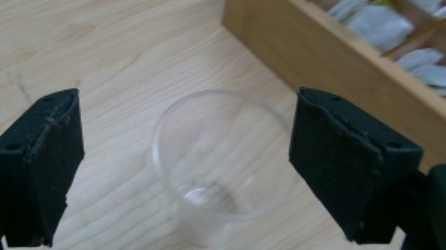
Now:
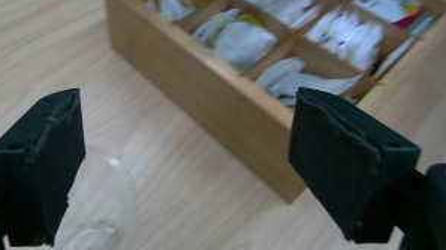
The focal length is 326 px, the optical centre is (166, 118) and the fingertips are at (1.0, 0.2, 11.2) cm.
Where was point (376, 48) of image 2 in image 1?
out of view
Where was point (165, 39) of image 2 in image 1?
[300, 14]
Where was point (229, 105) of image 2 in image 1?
[361, 86]
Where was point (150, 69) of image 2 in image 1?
[265, 47]
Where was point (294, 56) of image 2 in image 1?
[431, 47]
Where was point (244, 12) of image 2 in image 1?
out of view
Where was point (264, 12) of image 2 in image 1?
out of view
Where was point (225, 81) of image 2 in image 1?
[367, 60]
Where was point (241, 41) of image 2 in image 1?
[376, 25]
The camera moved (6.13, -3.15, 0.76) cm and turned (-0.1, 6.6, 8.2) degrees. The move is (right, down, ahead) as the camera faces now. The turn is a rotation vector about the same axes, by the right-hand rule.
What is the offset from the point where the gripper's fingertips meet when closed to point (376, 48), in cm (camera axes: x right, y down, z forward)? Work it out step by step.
In image 1: out of view, so can't triangulate
Depth by eye ≈ 26.6 cm
Right of the camera ≈ 17.3 cm
Down from the camera ≈ -5.8 cm
From the fingertips = (right, down, depth) - fingertips = (17.3, -5.8, 26.6) - (1.0, 0.2, 11.2) = (16.3, -6.0, 15.4) cm
Would the fingertips close on that exact spot? no
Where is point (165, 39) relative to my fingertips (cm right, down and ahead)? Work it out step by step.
In image 1: (300, 14)
Lens distortion: small
Corrected for the turn = (300, 14) rotated by (0.1, -6.6, -8.2) degrees = (243, 2)
Disparity in x = 243 - 165 = 78 px
Pixels from centre = 243 - 166 = 77 px
Depth = (focal length · move right - pixels from centre · move ahead) / disparity = (326 · 6.13 - 77 · 0.76) / 78 = (1998.38 - 58.52) / 78 = 1939.86 / 78 = 24.9 cm
Right of the camera = (x - centre x) · depth / focal length = (165 - 166) · 24.9 / 326 = -0.1 cm
Down from the camera = (y - centre y) · depth / focal length = (39 - 118) · 24.9 / 326 = -6.0 cm
From the fingertips = (right, down, depth) - fingertips = (-0.1, -6.0, 24.9) - (1.0, 0.2, 11.2) = (-1.1, -6.2, 13.7) cm
Would the fingertips close on that exact spot? no
